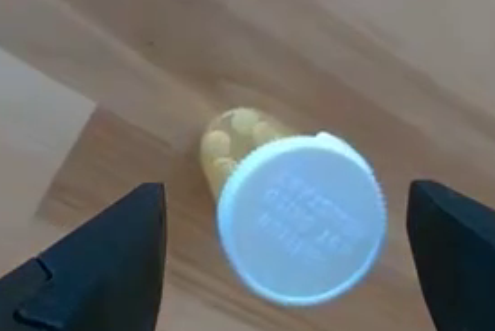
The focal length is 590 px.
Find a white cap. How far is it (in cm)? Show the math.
Position in the image: (298, 203)
Edge pixels: (265, 145), (340, 293)
Apparent size = sqrt((340 - 265)**2 + (293 - 145)**2) = 166 px
Real size ~ 2.7 cm
Depth = focal length * real size / apparent size = 590 * 2.7 / 166 = 9.6 cm
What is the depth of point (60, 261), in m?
0.07
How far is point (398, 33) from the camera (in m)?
0.15
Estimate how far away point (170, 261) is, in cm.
15.1
